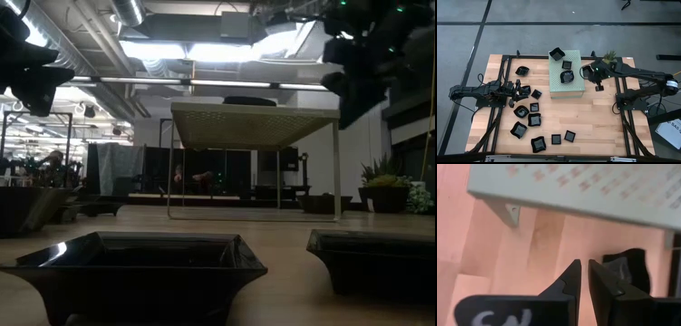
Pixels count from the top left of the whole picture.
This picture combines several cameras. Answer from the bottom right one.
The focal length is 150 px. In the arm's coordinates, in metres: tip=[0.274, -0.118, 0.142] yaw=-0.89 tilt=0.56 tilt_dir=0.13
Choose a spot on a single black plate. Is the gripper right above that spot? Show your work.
Single black plate: at (629, 269)
Where the gripper would land: (549, 264)
Gap right in the picture: about 0.147 m
Gap up in the picture: about -0.011 m
Picture right, in the arm's axes = (cos(yaw), sin(yaw)) = (cos(-0.89), sin(-0.89)) = (0.629, -0.777)
Picture up, in the arm's axes = (-sin(yaw), cos(yaw)) = (0.777, 0.629)
Move = gap right * picture right + gap up * picture up = 0.147 * (0.629, -0.777) + (-0.011) * (0.777, 0.629) = (0.084, -0.121) m
Target = tip + move = (0.274, -0.118) + (0.084, -0.121) = (0.358, -0.239) m
Length of the move = sqrt(0.084^2 + (-0.121)^2) = 0.147 m
Lined up (within 0.02 m)? 0.147 >= 0.02, so no
